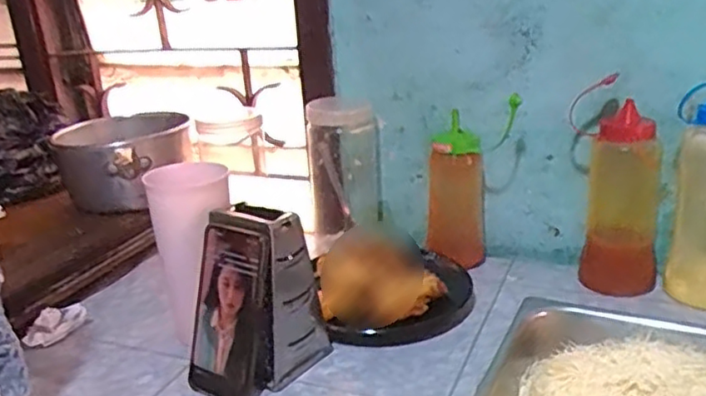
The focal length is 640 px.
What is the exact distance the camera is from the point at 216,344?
62.0cm

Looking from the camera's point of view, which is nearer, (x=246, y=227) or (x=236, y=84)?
(x=246, y=227)

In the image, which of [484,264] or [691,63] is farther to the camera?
[484,264]

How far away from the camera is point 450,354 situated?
65.8 centimetres

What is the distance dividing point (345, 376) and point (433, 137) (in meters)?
0.35

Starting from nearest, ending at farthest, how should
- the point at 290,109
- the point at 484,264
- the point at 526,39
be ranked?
the point at 526,39 < the point at 484,264 < the point at 290,109

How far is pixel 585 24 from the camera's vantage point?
0.73 m

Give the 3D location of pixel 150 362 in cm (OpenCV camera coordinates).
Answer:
(-21.9, 17.7, 69.2)

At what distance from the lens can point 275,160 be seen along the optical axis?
1.06 meters

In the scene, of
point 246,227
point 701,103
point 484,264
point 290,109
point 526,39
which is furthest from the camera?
point 290,109

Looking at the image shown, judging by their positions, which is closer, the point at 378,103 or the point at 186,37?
the point at 378,103

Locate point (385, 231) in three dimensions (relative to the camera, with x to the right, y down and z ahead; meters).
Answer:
(0.048, 0.049, 0.937)

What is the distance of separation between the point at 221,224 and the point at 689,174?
50.2 cm

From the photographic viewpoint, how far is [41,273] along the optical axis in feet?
2.48

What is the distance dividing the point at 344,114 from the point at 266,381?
14.18 inches

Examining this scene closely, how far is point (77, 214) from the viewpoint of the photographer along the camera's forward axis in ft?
2.91

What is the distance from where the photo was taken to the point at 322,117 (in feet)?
2.74

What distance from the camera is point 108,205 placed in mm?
880

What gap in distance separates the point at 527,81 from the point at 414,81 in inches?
5.58

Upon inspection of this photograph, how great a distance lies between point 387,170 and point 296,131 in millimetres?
223

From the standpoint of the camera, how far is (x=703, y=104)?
68.2cm

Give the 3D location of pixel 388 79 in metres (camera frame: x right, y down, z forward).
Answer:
(0.046, -0.155, 0.837)

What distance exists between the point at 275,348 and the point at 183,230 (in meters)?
0.16
